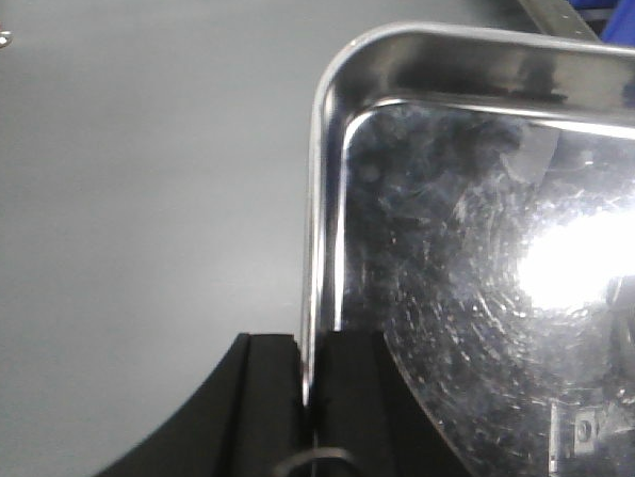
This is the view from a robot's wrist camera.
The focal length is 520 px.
Q1. For my depth test, please say which of the surface at (604, 122) and the surface at (288, 467) is the farther object.
A1. the surface at (604, 122)

Q2. Distance from the surface at (194, 158) to the surface at (604, 122)?
A2. 1.384 m

Q3. Work out how far the surface at (574, 359) is from the camera's viewpoint.
A3. 0.180 m

